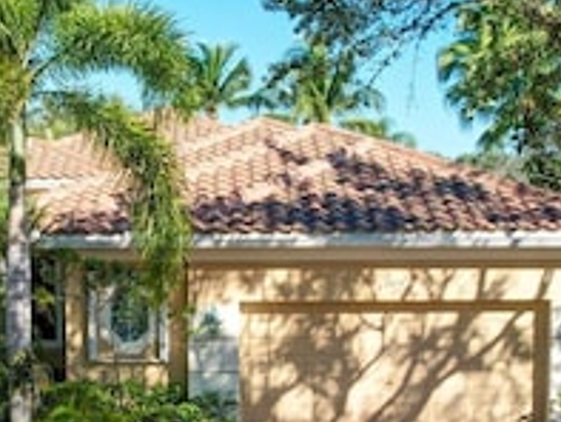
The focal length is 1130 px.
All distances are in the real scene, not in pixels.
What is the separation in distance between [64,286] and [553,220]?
686cm

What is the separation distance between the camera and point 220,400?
1532 cm

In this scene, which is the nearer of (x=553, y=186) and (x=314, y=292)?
(x=314, y=292)

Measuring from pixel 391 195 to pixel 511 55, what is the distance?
4.57 meters

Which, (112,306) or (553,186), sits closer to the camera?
(112,306)

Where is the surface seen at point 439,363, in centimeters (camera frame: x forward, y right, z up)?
(1618, 226, -219)

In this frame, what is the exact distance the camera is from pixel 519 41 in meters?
12.4

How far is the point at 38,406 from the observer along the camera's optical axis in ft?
41.8

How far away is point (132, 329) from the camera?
1578 centimetres

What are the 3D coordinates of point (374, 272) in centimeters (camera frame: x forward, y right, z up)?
(1585, 130, -87)

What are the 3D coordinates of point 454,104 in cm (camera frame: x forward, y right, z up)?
(2437, 363, 222)

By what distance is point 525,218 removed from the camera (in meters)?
15.9

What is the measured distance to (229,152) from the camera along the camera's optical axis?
18.7 metres

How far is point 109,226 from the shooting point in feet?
50.3

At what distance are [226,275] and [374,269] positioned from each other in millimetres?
2070

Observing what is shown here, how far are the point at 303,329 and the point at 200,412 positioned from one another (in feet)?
7.11

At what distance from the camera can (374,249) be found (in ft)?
50.9

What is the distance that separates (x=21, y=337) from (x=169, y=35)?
3253 millimetres

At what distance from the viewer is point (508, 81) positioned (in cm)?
1341

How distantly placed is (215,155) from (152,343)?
4052mm
